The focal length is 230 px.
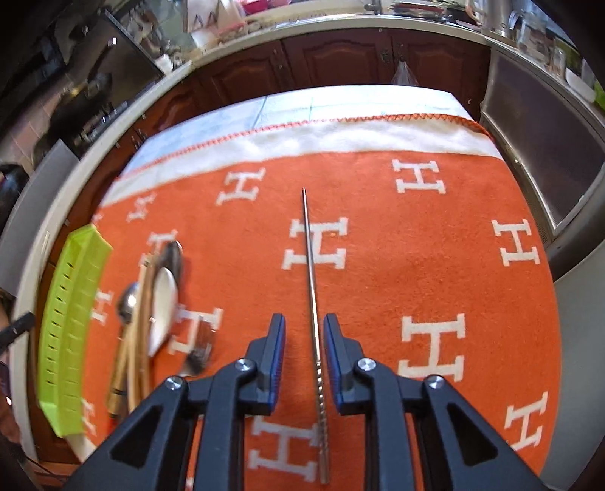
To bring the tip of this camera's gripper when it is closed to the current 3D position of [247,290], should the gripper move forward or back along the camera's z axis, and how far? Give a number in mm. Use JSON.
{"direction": "forward", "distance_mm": 40}

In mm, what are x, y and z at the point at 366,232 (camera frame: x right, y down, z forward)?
(48, -21, 169)

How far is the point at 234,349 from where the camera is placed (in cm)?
15.1

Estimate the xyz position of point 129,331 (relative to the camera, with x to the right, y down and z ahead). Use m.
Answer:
(-0.166, 0.068, 0.168)

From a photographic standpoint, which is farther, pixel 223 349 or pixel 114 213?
pixel 114 213

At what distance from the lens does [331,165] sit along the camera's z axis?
0.209 meters

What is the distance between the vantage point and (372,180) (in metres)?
0.190

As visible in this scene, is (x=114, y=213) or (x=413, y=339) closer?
(x=413, y=339)

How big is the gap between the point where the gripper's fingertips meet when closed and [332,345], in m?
0.035

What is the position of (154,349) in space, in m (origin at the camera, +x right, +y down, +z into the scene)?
(-0.126, 0.076, 0.156)

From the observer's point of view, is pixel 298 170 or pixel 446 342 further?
pixel 298 170

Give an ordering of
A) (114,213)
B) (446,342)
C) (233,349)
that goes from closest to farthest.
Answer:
(446,342)
(233,349)
(114,213)

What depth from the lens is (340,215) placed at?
0.181m

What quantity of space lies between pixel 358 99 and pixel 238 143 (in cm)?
18.7

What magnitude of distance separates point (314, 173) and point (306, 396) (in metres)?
0.186

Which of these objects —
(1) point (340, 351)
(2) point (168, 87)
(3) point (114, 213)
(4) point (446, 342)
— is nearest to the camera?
(1) point (340, 351)

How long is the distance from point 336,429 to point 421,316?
0.090 metres

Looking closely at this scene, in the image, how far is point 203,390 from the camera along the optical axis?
0.217 feet

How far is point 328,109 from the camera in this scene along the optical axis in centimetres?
27.2

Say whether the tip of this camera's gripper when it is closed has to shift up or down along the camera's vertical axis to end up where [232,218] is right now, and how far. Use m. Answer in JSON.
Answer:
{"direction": "up", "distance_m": 0.075}

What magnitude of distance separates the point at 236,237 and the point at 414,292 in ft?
0.488

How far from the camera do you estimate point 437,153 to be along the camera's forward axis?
7.52 inches

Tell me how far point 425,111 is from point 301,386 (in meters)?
0.347

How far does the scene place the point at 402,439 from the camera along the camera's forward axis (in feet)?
0.143

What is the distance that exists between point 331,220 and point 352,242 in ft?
0.085

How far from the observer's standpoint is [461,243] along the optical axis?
0.146 meters

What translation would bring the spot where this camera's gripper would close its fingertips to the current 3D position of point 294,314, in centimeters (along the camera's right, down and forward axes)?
(-0.7, 0.0, 2.4)
